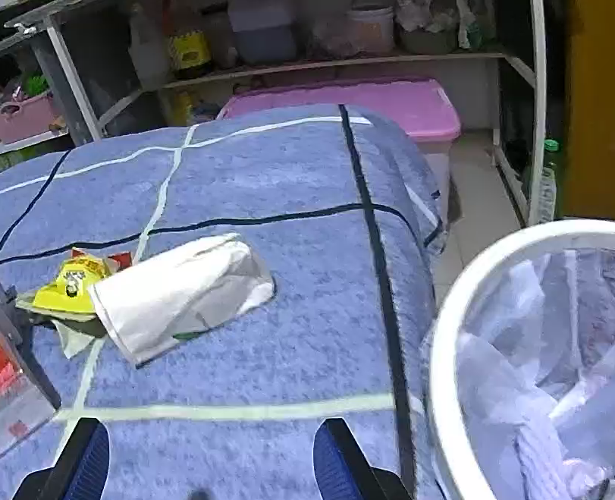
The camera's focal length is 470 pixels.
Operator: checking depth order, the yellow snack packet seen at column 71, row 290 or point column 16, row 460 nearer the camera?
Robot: point column 16, row 460
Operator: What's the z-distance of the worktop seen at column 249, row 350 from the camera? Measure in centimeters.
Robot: 22.5 centimeters
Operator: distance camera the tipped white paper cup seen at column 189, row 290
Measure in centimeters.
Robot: 22.4 centimeters
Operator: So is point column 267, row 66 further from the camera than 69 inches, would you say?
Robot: no
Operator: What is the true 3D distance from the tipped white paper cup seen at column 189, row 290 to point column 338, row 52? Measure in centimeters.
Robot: 103.7 centimeters
